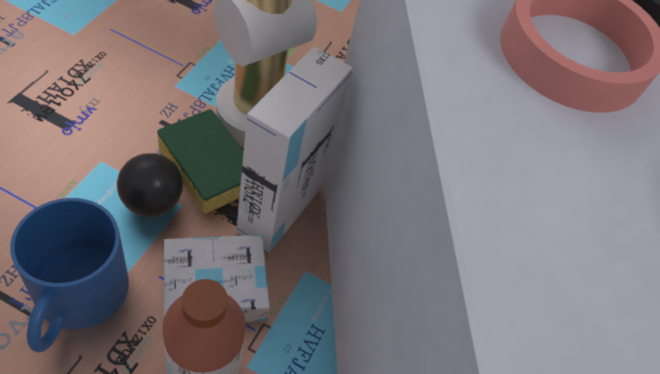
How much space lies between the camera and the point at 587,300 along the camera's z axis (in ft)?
0.95

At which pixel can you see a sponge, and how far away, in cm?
(205, 158), 62.7 cm

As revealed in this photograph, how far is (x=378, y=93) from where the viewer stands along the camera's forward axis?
45.1 cm

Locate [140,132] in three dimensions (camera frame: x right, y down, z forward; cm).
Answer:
(-20.1, -5.8, 66.9)

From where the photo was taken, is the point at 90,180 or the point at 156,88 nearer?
the point at 90,180

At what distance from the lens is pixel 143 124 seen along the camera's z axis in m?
0.68

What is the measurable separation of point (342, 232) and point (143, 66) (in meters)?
0.33

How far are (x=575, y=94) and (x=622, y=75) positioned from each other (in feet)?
0.09

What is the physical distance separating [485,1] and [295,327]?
32.5 centimetres

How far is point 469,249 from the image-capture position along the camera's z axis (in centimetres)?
29.4

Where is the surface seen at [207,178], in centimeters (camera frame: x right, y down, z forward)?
(-11.9, -0.9, 61.4)

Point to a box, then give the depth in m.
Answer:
(222,266), 0.564 m

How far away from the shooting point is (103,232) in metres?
0.55

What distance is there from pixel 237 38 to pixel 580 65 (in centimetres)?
32.0

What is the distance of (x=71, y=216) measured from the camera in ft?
1.75

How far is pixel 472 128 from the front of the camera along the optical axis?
34.0 centimetres

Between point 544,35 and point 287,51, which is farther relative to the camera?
point 287,51

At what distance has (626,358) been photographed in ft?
0.90

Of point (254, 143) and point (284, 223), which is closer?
point (254, 143)
